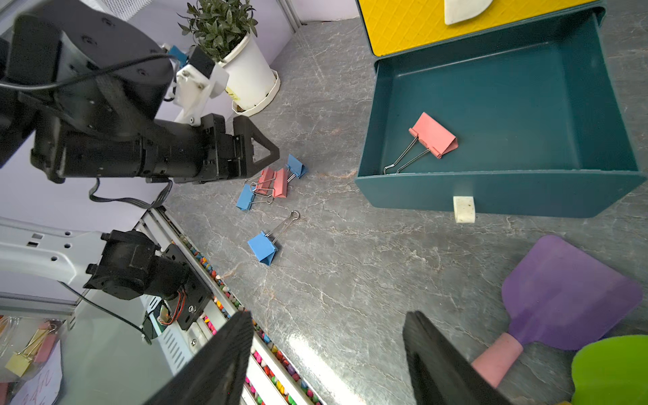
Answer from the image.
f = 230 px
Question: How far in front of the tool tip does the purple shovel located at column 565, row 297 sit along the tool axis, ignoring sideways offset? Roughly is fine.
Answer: Still 3 in.

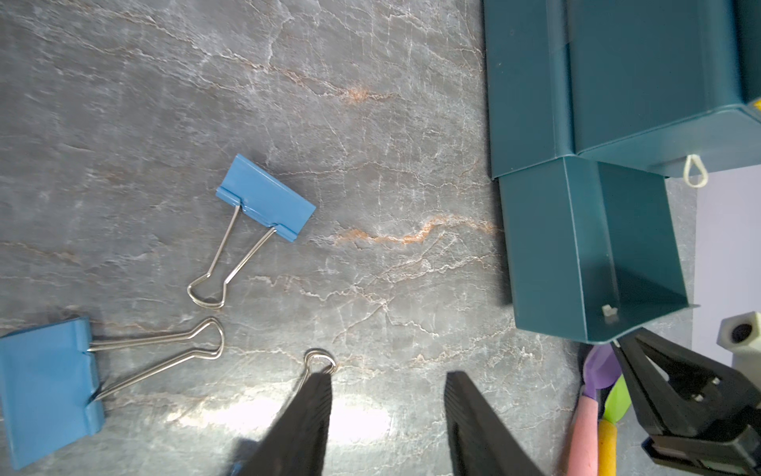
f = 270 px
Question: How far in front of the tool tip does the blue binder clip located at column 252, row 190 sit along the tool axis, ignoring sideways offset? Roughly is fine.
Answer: Still 4 in.

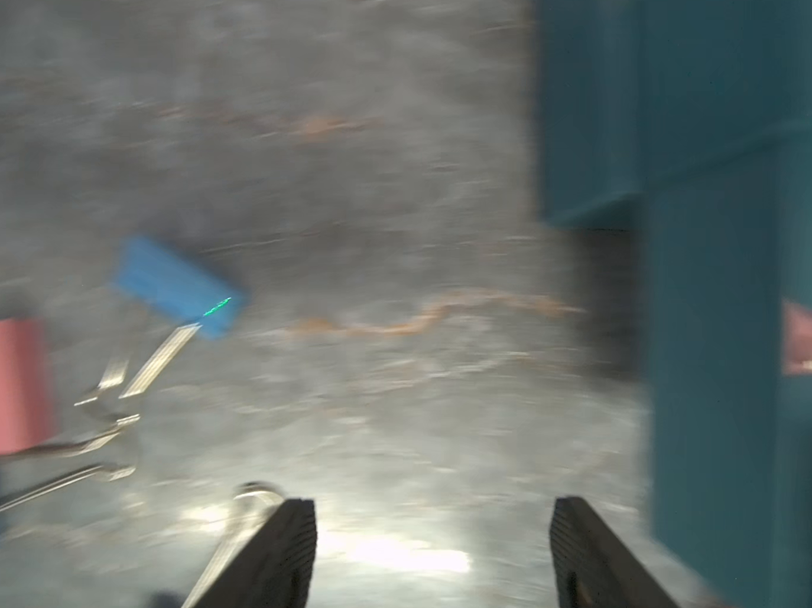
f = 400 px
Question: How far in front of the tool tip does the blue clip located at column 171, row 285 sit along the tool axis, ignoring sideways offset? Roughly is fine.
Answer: Still 4 in.

